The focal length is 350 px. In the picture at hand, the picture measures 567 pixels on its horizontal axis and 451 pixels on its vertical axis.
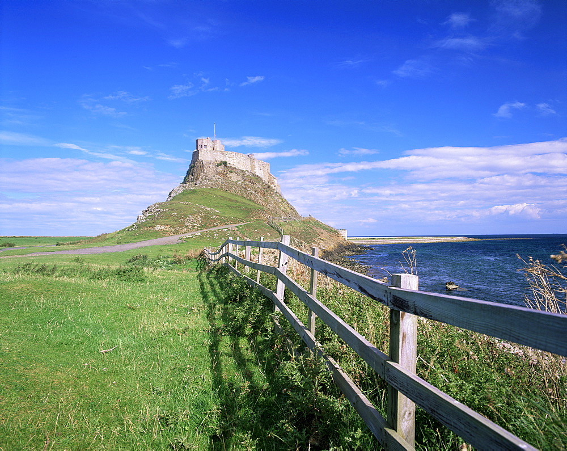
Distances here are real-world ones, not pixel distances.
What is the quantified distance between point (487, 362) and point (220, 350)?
142 inches

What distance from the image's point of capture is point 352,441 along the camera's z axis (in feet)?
8.76

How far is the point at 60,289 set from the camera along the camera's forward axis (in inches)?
358

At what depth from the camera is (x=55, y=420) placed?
358 cm

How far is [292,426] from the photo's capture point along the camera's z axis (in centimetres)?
329

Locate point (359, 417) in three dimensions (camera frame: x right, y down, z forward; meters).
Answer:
(0.66, 1.66, 3.06)

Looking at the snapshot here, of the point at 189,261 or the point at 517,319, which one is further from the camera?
the point at 189,261

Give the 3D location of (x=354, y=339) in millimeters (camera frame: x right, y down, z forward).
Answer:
(614, 984, 3049)

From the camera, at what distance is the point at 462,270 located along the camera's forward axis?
34594 millimetres

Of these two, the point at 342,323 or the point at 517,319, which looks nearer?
the point at 517,319

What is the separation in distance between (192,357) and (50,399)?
1.78m

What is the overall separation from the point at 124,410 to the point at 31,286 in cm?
710

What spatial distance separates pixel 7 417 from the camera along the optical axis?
3.58 meters

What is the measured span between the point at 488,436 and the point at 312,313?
287 centimetres

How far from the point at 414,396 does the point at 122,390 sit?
3.55 metres

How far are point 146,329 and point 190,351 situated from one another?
1392 mm

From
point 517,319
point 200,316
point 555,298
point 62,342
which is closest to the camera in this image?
point 517,319

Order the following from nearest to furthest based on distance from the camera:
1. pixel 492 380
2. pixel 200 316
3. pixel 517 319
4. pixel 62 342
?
pixel 517 319 < pixel 492 380 < pixel 62 342 < pixel 200 316

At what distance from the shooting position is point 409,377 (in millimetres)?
2174

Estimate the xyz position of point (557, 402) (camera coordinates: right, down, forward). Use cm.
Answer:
(220, 143, 285)

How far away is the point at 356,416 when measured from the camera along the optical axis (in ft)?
10.1

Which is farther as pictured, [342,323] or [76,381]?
[76,381]

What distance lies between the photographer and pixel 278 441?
3316 mm
